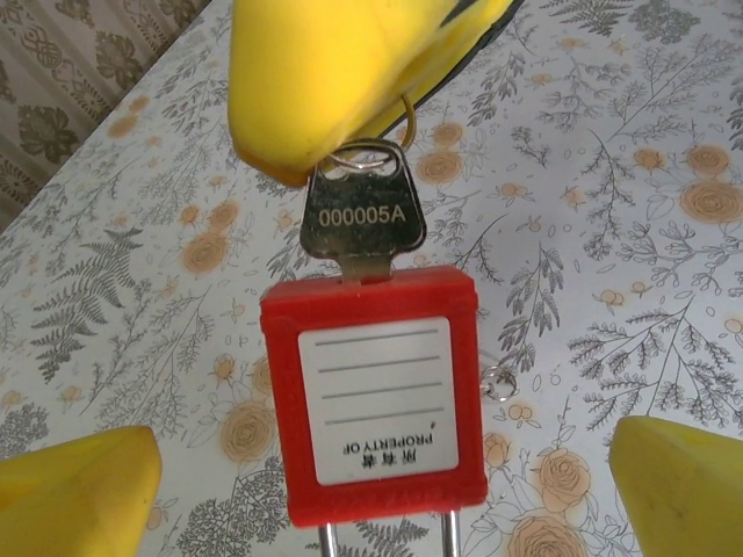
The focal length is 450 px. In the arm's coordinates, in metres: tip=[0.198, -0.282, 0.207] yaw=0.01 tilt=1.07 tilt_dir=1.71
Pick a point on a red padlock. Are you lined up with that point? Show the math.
Red padlock: at (369, 395)
Going straight down, the gripper lands at: (384, 444)
Error right in the image ~ 0.002 m
Error up in the image ~ 0.004 m
Image right, in the arm's axes = (cos(yaw), sin(yaw)) = (cos(0.01), sin(0.01)) = (1.000, 0.010)
Image up, in the arm's axes = (-sin(yaw), cos(yaw)) = (-0.010, 1.000)
Move = error right * image right + error up * image up = 0.002 * (1.000, 0.010) + 0.004 * (-0.010, 1.000) = (0.002, 0.004) m
New position = tip + move = (0.198, -0.282) + (0.002, 0.004) = (0.200, -0.278) m
Distance to move = sqrt(0.002**2 + 0.004**2) = 0.004 m
Lined up (within 0.02 m)? 0.004 < 0.02, so yes
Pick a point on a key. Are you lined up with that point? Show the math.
Key: at (362, 215)
Going straight down, the gripper lands at: (384, 444)
Error right in the image ~ 0.005 m (measured parallel to the ground, though from here the point appears left of the landing spot)
Error up in the image ~ 0.033 m
Image right, in the arm's axes = (cos(yaw), sin(yaw)) = (cos(0.01), sin(0.01)) = (1.000, 0.010)
Image up, in the arm's axes = (-sin(yaw), cos(yaw)) = (-0.010, 1.000)
Move = error right * image right + error up * image up = 0.005 * (1.000, 0.010) + 0.033 * (-0.010, 1.000) = (0.005, 0.033) m
New position = tip + move = (0.198, -0.282) + (0.005, 0.033) = (0.203, -0.249) m
Distance to move = sqrt(0.005**2 + 0.033**2) = 0.033 m
Lined up (within 0.02 m)? 0.033 >= 0.02, so no
